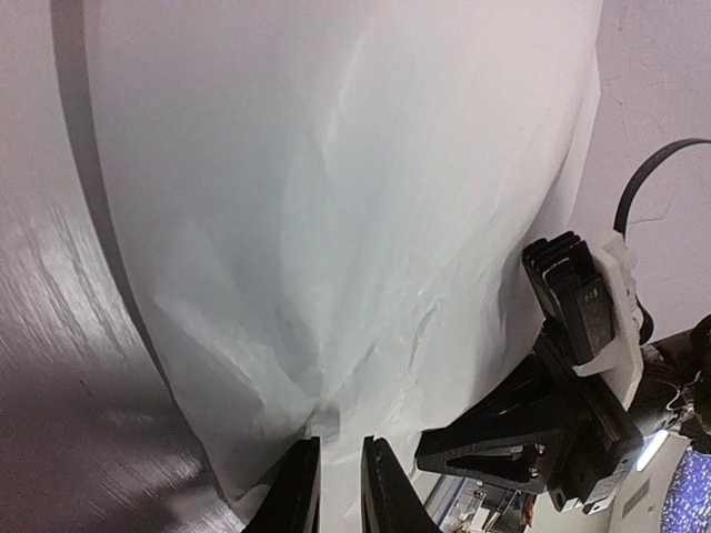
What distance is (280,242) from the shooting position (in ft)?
0.250

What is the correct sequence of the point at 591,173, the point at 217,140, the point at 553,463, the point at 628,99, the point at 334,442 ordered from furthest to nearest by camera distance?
the point at 591,173 → the point at 628,99 → the point at 553,463 → the point at 334,442 → the point at 217,140

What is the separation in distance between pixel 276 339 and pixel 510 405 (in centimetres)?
15.3

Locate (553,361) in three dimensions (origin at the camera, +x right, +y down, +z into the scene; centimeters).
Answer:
(11.1, 5.5, 17.7)

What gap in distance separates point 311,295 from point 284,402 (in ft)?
0.088

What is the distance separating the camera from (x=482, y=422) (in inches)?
6.70

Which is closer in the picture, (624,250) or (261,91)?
(261,91)

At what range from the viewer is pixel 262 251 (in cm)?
7.3

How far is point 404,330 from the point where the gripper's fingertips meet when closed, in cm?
4.8

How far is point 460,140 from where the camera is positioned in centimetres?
12.1

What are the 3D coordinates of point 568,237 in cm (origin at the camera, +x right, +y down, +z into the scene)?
(8.7, -0.9, 13.1)

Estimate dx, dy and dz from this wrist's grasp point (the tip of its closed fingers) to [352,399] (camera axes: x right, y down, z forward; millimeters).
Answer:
(2, -8, 19)

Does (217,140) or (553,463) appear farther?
(553,463)

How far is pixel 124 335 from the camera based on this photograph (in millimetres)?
53

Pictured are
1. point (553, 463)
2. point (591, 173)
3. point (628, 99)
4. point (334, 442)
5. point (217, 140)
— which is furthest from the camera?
point (591, 173)

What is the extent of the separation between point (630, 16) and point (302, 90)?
632mm

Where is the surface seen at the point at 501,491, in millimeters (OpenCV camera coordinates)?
(550, 819, 1088)

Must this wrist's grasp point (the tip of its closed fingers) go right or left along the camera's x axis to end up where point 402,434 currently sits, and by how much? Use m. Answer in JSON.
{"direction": "right", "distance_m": 0.025}

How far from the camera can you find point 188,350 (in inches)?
2.51

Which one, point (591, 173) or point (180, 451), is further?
point (591, 173)

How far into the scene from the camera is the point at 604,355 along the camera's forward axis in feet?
0.456

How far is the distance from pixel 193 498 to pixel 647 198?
2.265 ft

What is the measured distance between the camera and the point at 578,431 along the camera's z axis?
5.62 inches

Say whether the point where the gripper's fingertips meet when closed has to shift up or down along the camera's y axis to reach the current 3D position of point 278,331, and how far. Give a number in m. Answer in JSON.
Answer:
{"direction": "up", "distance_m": 0.036}

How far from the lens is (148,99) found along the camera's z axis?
0.162ft

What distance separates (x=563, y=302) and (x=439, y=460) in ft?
0.347

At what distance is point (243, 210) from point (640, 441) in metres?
0.183
